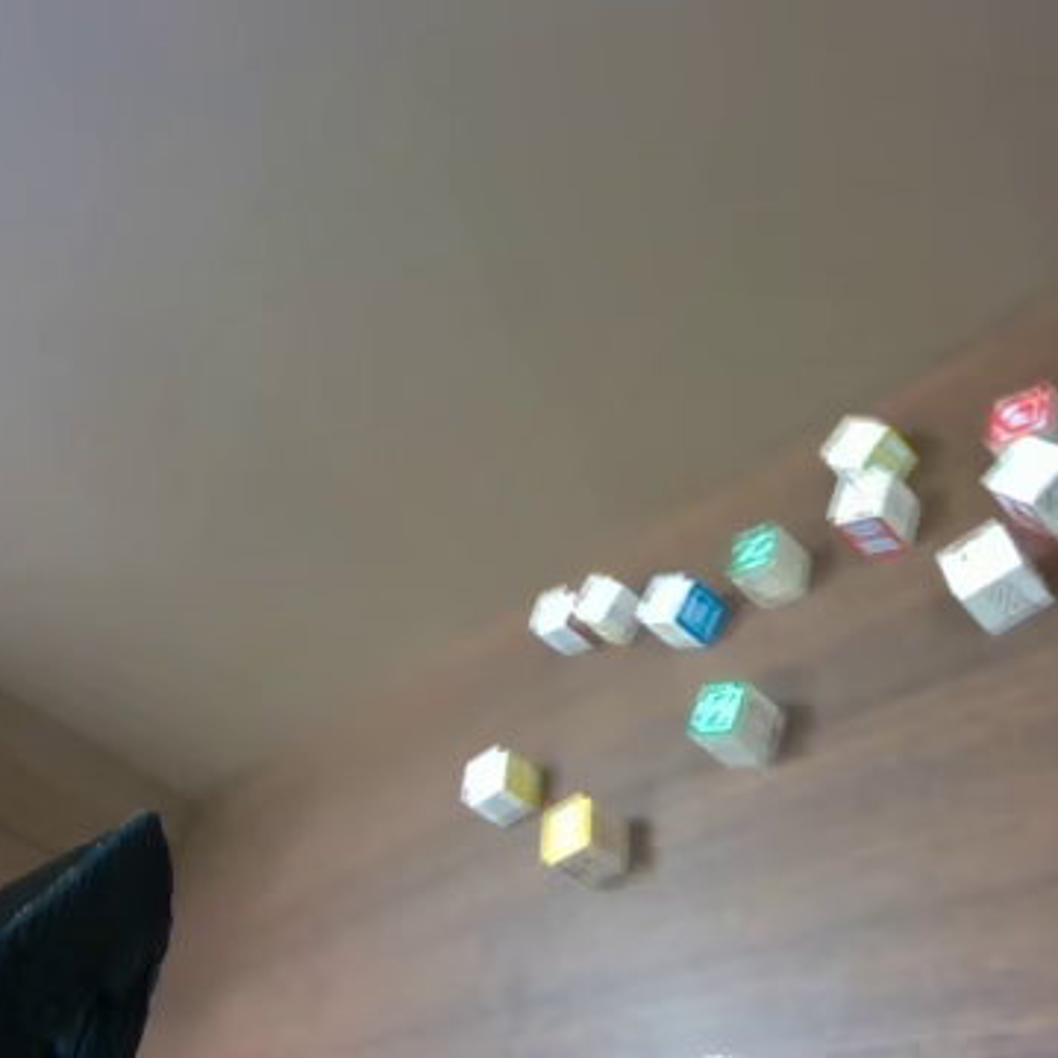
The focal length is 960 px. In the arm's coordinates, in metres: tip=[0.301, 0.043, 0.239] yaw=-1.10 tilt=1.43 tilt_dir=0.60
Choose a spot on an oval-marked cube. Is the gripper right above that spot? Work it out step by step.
Oval-marked cube: pixel (583, 833)
Going straight down, the gripper lands: below the image
Gap right in the image ≈ -0.233 m
Gap up in the image ≈ 0.246 m
Image right, in the arm's axes = (cos(yaw), sin(yaw)) = (cos(-1.10), sin(-1.10)) = (0.454, -0.891)
Image up, in the arm's axes = (-sin(yaw), cos(yaw)) = (0.891, 0.454)
Move = gap right * image right + gap up * image up = -0.233 * (0.454, -0.891) + 0.246 * (0.891, 0.454) = (0.113, 0.319) m
Goal = tip + move = (0.301, 0.043) + (0.113, 0.319) = (0.414, 0.362) m
Length of the move = sqrt(0.113^2 + 0.319^2) = 0.338 m
Lined up (within 0.02 m)? 0.338 >= 0.02, so no
